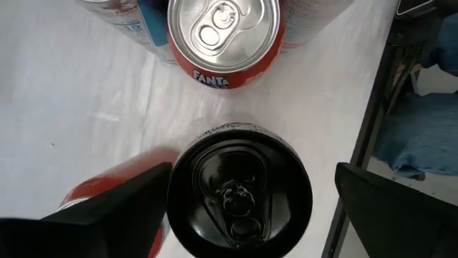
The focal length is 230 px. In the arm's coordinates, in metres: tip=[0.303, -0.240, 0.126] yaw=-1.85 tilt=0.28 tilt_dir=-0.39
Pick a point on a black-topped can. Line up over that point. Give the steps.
Black-topped can: pixel (239, 201)
Where the gripper would land: (252, 171)
Gap right in the image ≈ -0.007 m
Gap up in the image ≈ -0.004 m
Image right, in the arm's axes = (cos(yaw), sin(yaw)) = (cos(-1.85), sin(-1.85)) = (-0.276, -0.961)
Image up, in the arm's axes = (-sin(yaw), cos(yaw)) = (0.961, -0.276)
Move = gap right × image right + gap up × image up = -0.007 × (-0.276, -0.961) + (-0.004) × (0.961, -0.276) = (-0.002, 0.008) m
New position = tip + move = (0.303, -0.240) + (-0.002, 0.008) = (0.301, -0.232) m
Distance to move = √((-0.002)² + 0.008²) = 0.008 m
Already lined up (within 0.02 m)? 0.008 < 0.02, so yes
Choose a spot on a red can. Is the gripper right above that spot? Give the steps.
Red can: pixel (225, 33)
Where the gripper would land: (252, 171)
Gap right in the image ≈ -0.012 m
Gap up in the image ≈ 0.065 m
Image right, in the arm's axes = (cos(yaw), sin(yaw)) = (cos(-1.85), sin(-1.85)) = (-0.276, -0.961)
Image up, in the arm's axes = (-sin(yaw), cos(yaw)) = (0.961, -0.276)
Move = gap right × image right + gap up × image up = -0.012 × (-0.276, -0.961) + 0.065 × (0.961, -0.276) = (0.066, -0.006) m
New position = tip + move = (0.303, -0.240) + (0.066, -0.006) = (0.369, -0.246) m
Distance to move = √(0.066² + (-0.006)²) = 0.066 m
Lined up (within 0.02 m)? 0.066 ≥ 0.02, so no
